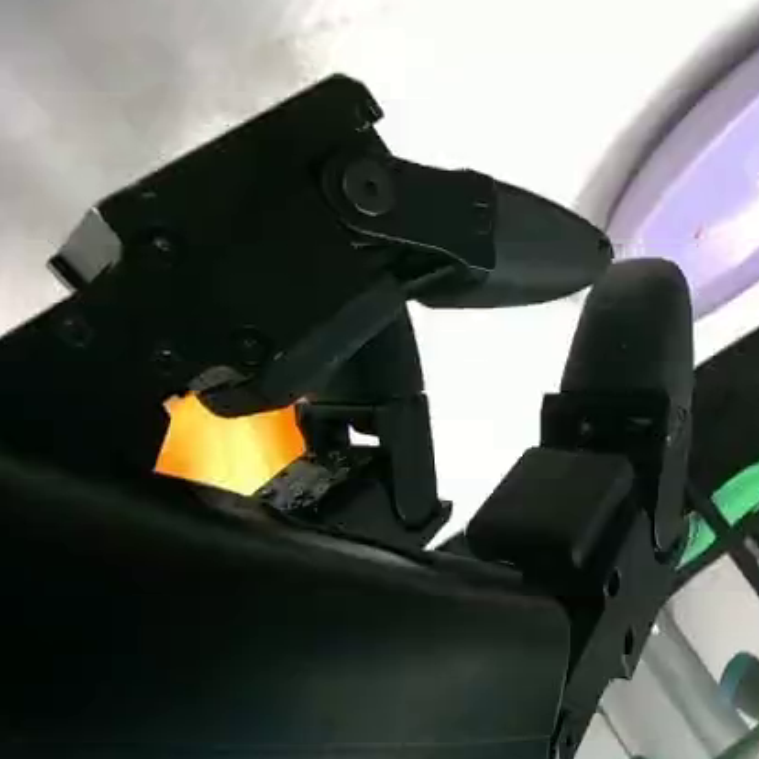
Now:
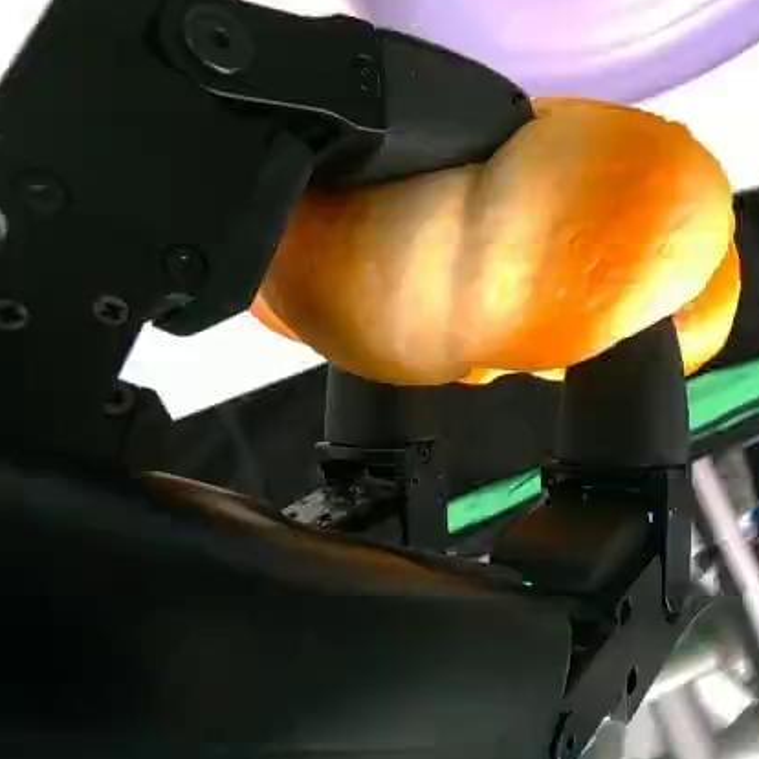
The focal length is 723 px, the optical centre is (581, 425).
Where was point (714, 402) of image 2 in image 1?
[753, 491]
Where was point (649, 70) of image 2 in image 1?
[729, 283]
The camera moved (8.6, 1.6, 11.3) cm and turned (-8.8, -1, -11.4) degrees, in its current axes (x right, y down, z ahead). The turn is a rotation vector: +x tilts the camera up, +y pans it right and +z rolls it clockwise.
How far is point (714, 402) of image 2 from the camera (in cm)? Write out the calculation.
Same point in image 1: (753, 491)
Lens distortion: small
Without the rotation = (753, 491) rotated by (8.8, 1, 11.4) degrees = (760, 414)
Disparity in x = 760 − 714 = 46 px
Pixels from centre = 760 − 581 = 179 px
Depth = (focal length × move right − pixels from centre × move ahead) / disparity = (723 × 8.6 − 179 × 11.3) / 46 = (6217.8 − 2022.7) / 46 = 4195.1 / 46 = 91.2 cm
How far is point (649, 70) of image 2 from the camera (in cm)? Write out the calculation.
Same point in image 1: (729, 283)
Lens distortion: small
Without the rotation = (729, 283) rotated by (8.8, 1, 11.4) degrees = (786, 199)
Disparity in x = 786 − 649 = 137 px
Pixels from centre = 786 − 581 = 205 px
Depth = (focal length × move right − pixels from centre × move ahead) / disparity = (723 × 8.6 − 205 × 11.3) / 137 = (6217.8 − 2316.5) / 137 = 3901.3 / 137 = 28.5 cm
